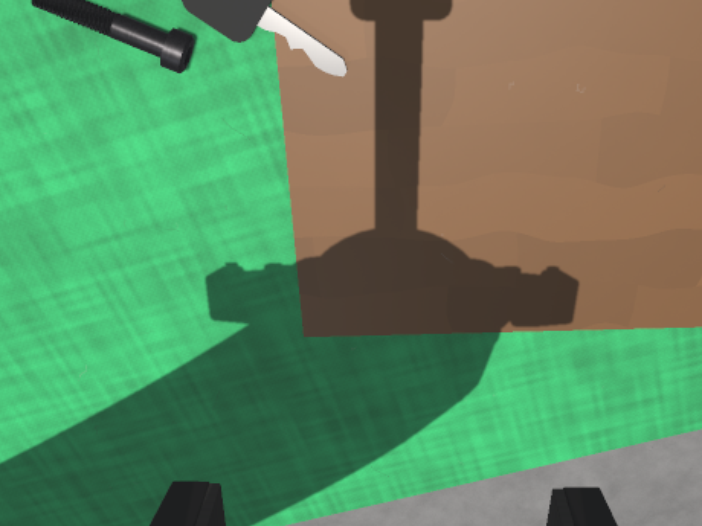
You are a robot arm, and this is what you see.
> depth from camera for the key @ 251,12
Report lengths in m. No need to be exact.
The key @ 251,12 sits about 0.21 metres away.
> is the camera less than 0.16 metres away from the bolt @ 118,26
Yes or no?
no
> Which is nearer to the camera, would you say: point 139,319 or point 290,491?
Pretty sure it's point 139,319.
